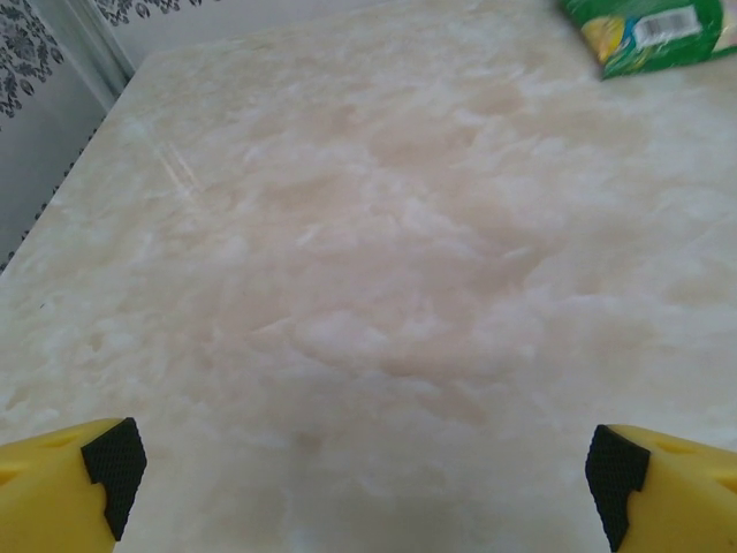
What is the Euclidean distance between the spot at pixel [185, 192] and the spot at pixel [531, 384], in inches? A rough figure will do. Leave out the unit.
10
How far away from the viewer does the spot at pixel [185, 192] sit, in inches? A rough figure will do. Leave out the unit.
13
Compared with the spot at pixel [616, 234], is the spot at pixel [438, 497] farther from the camera? Write 1 for yes and 0 for no.
0
From the camera's point of view, which is nearer: the spot at pixel [240, 88] or the spot at pixel [576, 59]?
spot at pixel [576, 59]
Taking the spot at pixel [531, 384] as the closer one, how much farther is the spot at pixel [577, 166], in inches? A rough figure will do. Leave out the unit.
3
Give me the direct distance from the spot at pixel [240, 88] to the spot at pixel [616, 234]. Give it in inches. A rough figure will do. Leave out the unit.
13
